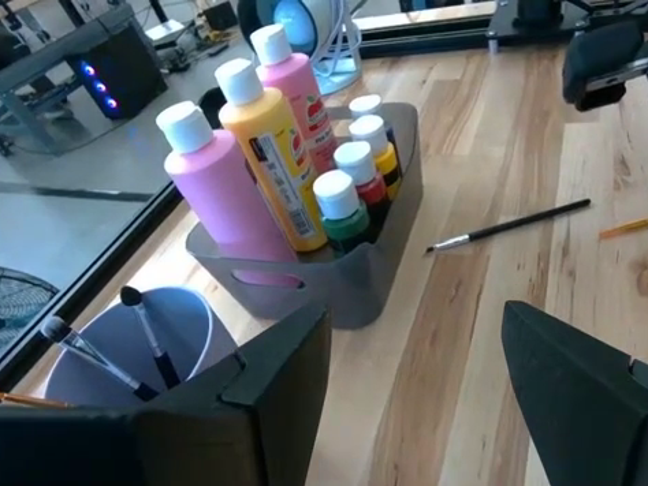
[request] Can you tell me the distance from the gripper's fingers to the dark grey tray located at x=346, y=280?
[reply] Roughly 181 millimetres.
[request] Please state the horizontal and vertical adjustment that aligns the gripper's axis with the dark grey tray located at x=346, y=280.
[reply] 30 millimetres left; 62 millimetres down.
